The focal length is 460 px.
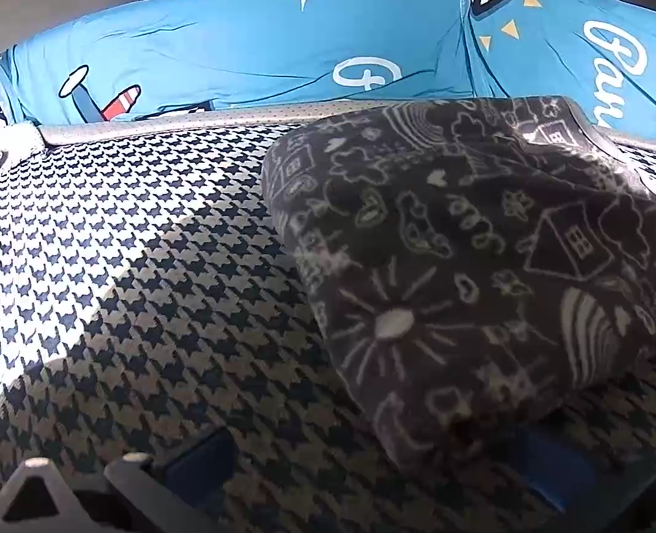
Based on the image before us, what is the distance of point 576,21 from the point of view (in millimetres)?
407

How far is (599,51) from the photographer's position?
1.343 ft

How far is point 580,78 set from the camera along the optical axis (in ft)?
1.411

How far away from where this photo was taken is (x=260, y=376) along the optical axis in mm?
225

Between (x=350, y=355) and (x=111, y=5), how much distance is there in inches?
72.36

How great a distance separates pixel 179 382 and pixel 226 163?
0.821ft

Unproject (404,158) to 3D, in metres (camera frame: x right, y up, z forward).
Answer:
(0.036, 0.052, 0.214)

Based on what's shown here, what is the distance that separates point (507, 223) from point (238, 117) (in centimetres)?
38.4

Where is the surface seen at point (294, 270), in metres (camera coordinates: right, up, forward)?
(-0.022, -0.002, 0.291)

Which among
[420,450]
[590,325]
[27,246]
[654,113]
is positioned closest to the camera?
[420,450]

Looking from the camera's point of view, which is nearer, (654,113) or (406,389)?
(406,389)

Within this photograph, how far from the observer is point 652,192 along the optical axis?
0.224 metres

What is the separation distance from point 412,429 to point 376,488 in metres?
0.048

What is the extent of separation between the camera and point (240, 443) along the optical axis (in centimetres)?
19.3

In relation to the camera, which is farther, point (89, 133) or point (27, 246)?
point (89, 133)

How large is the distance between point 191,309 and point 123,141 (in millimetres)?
350

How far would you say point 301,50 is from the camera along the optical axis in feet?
1.609

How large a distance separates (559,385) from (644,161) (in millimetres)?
369

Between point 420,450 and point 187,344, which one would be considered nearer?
point 420,450

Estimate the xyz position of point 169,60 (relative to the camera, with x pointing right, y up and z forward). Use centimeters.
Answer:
(-20.8, 26.8, 52.3)

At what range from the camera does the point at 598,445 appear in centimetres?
16.9

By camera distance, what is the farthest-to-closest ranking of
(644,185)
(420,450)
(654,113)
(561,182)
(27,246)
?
(654,113) → (27,246) → (644,185) → (561,182) → (420,450)

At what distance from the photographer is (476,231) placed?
0.647ft
